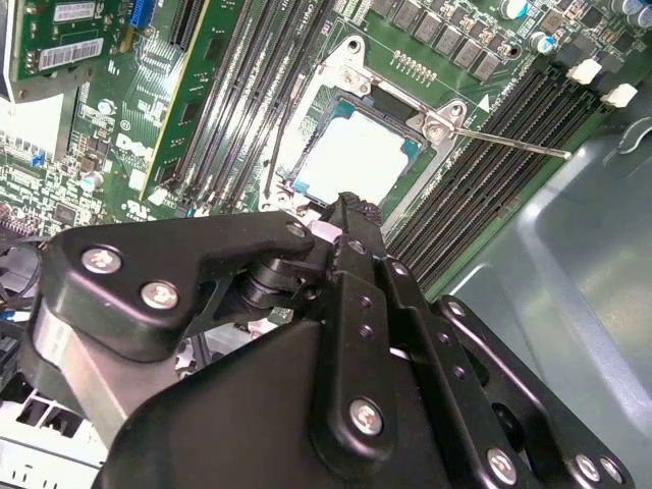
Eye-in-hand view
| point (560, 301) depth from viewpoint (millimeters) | 171 |
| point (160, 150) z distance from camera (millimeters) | 176 |
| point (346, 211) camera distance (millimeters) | 149 |
